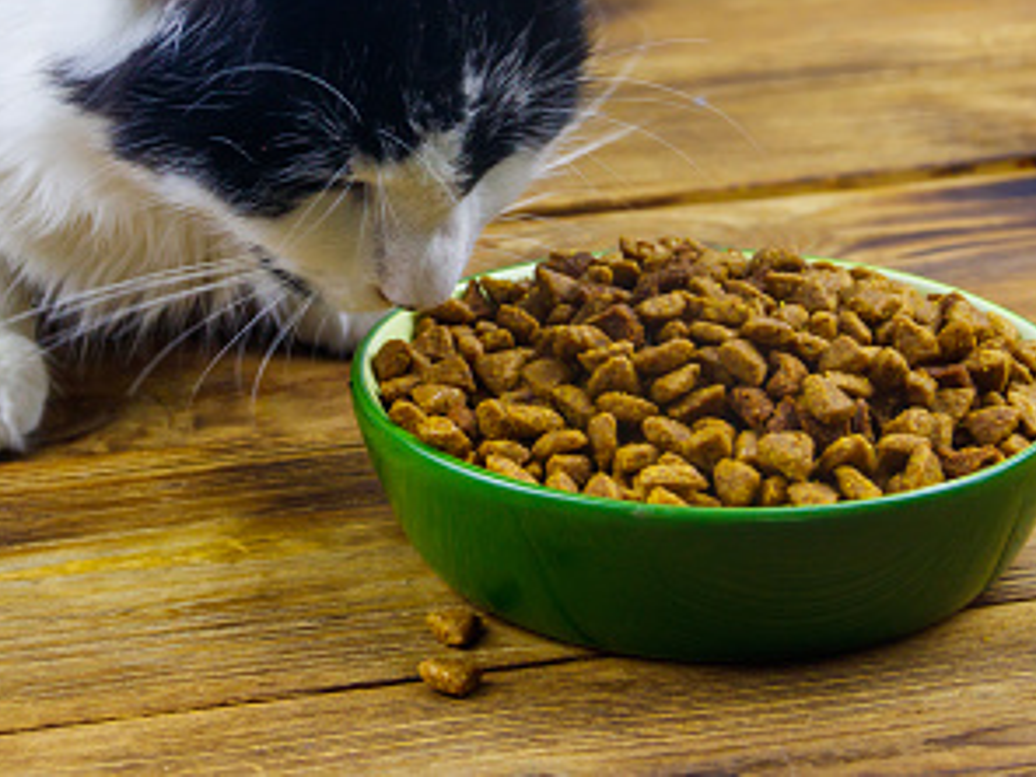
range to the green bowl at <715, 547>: 0.534 metres
